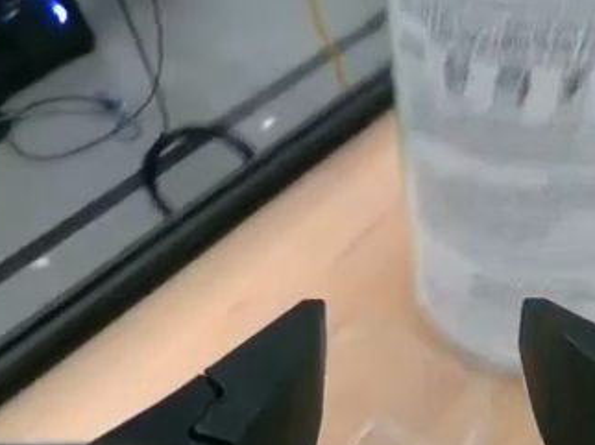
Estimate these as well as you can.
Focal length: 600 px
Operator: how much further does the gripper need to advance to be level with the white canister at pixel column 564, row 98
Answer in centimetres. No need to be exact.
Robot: 6 cm.
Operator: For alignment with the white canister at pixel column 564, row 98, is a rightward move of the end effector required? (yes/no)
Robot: Yes.
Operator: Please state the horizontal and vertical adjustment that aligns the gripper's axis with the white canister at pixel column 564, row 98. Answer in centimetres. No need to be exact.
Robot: Right: 4 cm / up: 3 cm.
